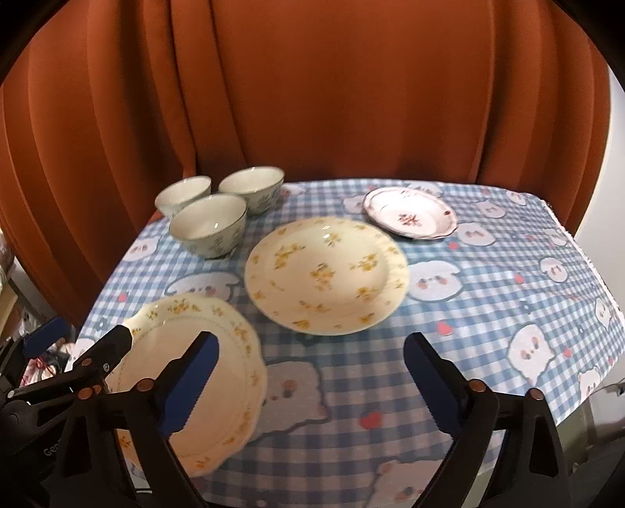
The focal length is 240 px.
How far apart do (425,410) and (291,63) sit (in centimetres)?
57.4

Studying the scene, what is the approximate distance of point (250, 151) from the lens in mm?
478

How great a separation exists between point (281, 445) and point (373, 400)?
97 millimetres

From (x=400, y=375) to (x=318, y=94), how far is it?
49.7 cm

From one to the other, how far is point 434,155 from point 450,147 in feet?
0.162

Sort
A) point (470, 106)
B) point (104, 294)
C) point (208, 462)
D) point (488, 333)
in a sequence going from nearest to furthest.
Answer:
point (208, 462) < point (488, 333) < point (104, 294) < point (470, 106)

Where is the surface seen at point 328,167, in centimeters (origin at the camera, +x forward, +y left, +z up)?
(52.4, -4.1, 23.3)

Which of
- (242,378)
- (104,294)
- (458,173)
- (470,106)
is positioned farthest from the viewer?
(458,173)

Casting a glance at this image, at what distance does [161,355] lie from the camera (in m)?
0.228

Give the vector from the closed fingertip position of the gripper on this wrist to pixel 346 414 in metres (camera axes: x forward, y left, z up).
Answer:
(0.066, -0.033, -0.101)

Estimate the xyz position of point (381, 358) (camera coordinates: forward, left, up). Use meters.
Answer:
(0.235, -0.075, -0.096)

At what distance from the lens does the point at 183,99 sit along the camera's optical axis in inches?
13.73

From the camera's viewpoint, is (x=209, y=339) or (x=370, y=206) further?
(x=370, y=206)

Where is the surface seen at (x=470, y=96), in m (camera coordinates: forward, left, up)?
(0.350, -0.364, 0.390)

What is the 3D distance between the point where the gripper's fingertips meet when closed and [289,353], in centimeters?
13.2

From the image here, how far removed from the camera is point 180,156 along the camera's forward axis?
1.388 ft

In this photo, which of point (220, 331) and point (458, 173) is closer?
point (220, 331)

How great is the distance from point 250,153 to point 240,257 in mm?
268

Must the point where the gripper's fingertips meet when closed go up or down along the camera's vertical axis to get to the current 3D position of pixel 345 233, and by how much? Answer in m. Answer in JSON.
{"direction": "up", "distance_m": 0.088}

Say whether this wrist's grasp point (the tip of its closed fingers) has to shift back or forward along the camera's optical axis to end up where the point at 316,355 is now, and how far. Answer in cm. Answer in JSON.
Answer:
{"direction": "forward", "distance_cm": 11.4}

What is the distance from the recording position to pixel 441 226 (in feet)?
1.244

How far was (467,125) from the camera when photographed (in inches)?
15.99

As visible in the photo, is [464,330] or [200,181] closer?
[464,330]

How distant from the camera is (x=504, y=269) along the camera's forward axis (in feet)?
1.020

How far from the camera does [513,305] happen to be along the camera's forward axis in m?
0.261

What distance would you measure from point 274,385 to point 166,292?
21.9 centimetres

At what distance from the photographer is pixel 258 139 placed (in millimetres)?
457
